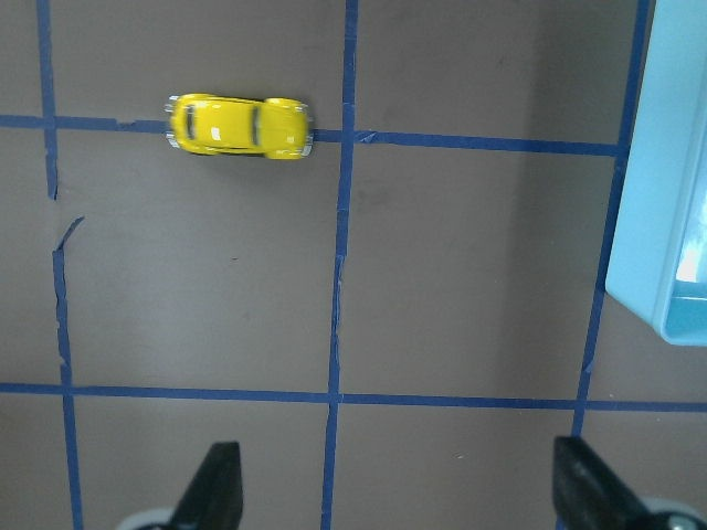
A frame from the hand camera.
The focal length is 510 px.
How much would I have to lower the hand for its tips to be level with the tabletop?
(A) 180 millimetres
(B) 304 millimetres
B
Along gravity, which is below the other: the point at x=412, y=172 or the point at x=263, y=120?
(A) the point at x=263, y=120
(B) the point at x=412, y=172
B
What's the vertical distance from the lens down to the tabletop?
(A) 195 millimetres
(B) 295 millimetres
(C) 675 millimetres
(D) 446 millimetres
D
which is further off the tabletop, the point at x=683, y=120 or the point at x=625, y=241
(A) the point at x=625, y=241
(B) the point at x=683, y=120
B
